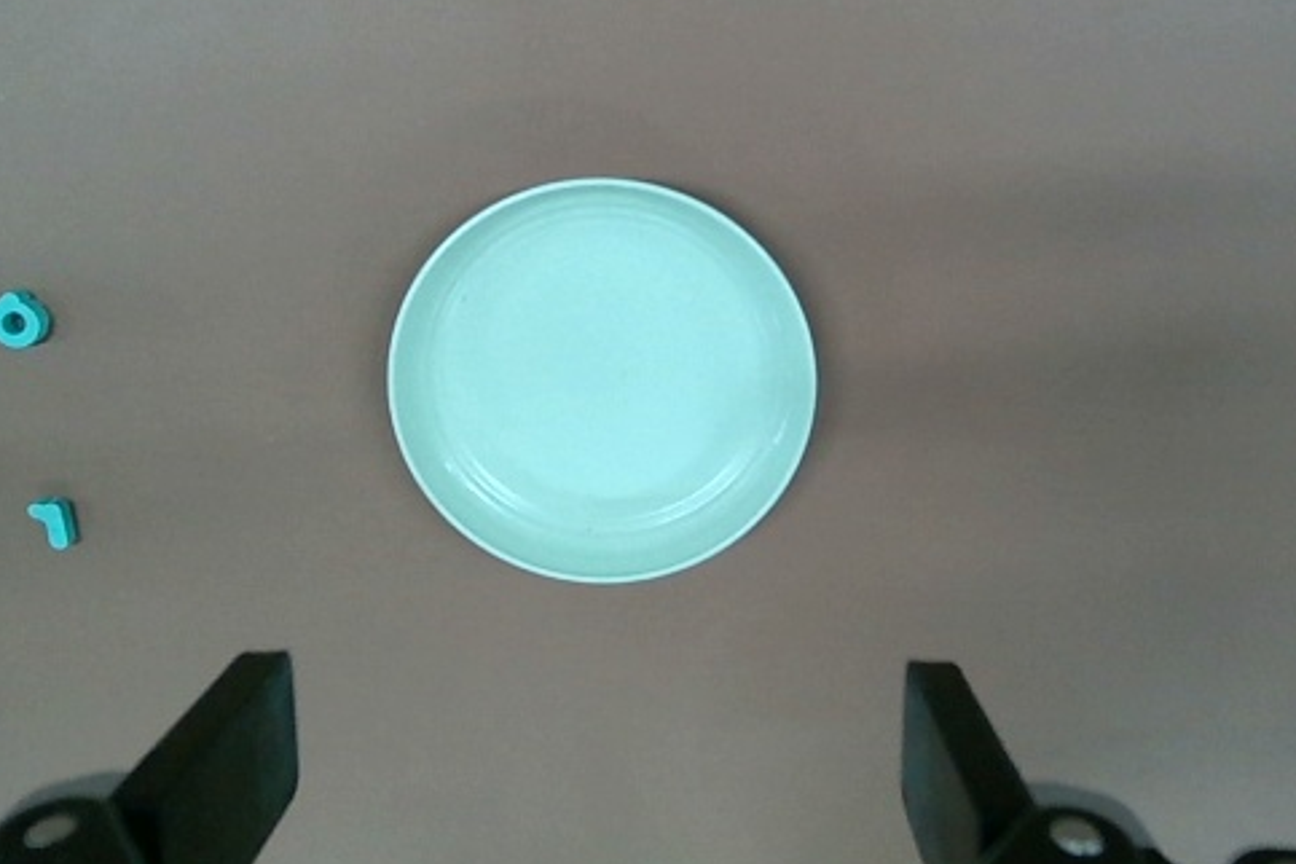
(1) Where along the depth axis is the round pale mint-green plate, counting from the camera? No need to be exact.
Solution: The round pale mint-green plate sits about 500 mm away.
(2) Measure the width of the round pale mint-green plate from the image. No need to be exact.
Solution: Roughly 197 mm.
